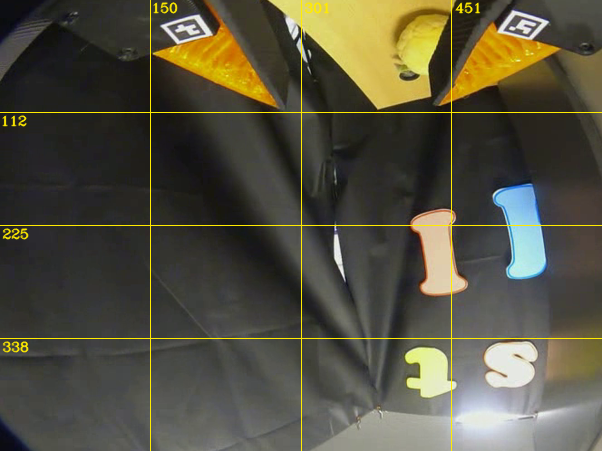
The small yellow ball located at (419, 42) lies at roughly 42.3 centimeters from the camera.
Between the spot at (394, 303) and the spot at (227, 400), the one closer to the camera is the spot at (227, 400).
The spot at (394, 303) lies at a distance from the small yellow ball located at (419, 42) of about 93.8 centimeters.
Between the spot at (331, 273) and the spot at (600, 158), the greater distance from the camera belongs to the spot at (331, 273).
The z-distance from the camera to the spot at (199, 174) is 64.4 centimeters.
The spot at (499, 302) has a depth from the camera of 70.2 centimeters.
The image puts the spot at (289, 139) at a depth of 89.0 centimeters.
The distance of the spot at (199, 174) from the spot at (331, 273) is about 54.1 centimeters.
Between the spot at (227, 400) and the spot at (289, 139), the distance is 86.4 centimeters.
